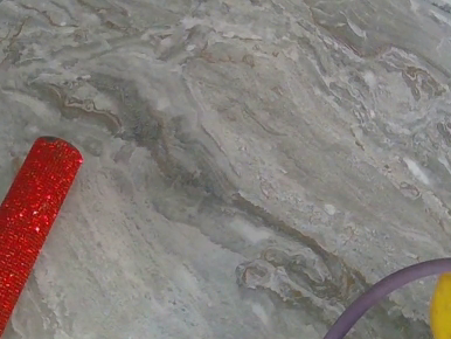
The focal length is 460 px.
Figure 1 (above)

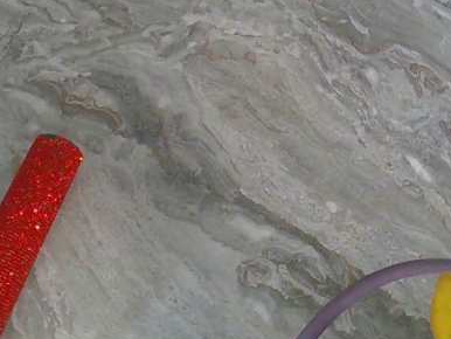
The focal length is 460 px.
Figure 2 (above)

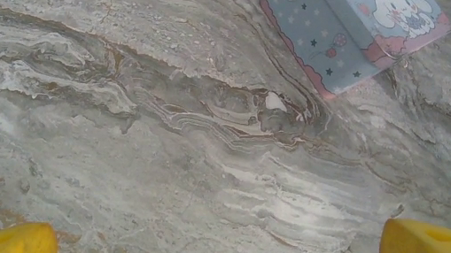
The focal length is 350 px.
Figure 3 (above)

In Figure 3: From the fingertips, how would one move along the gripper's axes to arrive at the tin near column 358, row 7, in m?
0.117 m to the right; 0.025 m up; 0.226 m forward
